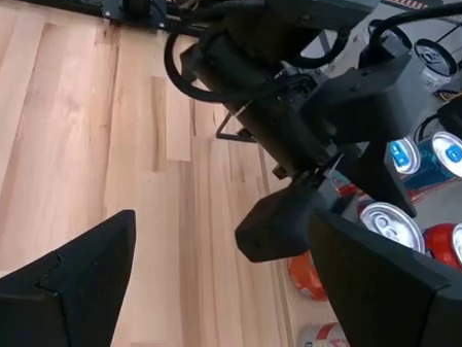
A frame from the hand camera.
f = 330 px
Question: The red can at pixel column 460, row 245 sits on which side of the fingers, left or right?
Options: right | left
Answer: right

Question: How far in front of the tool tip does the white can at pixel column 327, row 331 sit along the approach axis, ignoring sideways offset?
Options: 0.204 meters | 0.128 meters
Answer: 0.128 meters

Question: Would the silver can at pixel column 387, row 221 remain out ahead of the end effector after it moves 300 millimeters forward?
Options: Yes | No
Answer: No

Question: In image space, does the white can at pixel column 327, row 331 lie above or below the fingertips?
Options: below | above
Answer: below

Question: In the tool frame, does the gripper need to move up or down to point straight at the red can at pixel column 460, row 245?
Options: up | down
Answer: down

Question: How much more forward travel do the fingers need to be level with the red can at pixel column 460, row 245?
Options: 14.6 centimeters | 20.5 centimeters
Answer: 14.6 centimeters

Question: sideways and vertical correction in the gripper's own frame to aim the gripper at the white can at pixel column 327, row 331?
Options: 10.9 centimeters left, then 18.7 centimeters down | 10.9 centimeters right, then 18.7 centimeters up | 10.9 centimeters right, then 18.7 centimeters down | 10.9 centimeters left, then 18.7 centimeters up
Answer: 10.9 centimeters right, then 18.7 centimeters down

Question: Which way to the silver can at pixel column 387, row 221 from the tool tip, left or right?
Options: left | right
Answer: right

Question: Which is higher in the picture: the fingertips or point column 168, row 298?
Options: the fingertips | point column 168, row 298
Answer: the fingertips

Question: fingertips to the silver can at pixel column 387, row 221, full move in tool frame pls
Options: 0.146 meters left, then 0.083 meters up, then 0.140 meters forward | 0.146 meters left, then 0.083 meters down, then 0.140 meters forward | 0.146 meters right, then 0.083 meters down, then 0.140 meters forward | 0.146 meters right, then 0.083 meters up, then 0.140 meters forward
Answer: 0.146 meters right, then 0.083 meters down, then 0.140 meters forward

